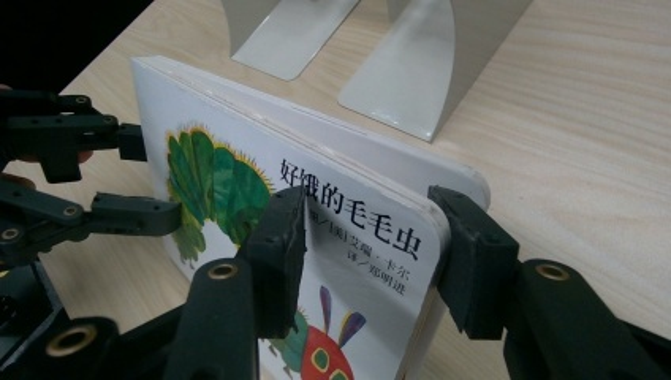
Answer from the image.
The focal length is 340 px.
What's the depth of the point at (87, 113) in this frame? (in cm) 21.2 cm
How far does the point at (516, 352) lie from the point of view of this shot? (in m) 0.068 m
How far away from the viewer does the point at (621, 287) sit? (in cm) 15.7 cm
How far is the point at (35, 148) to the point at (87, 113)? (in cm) 3.6 cm
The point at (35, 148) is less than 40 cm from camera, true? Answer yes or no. Yes
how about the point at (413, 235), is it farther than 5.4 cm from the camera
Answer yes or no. Yes
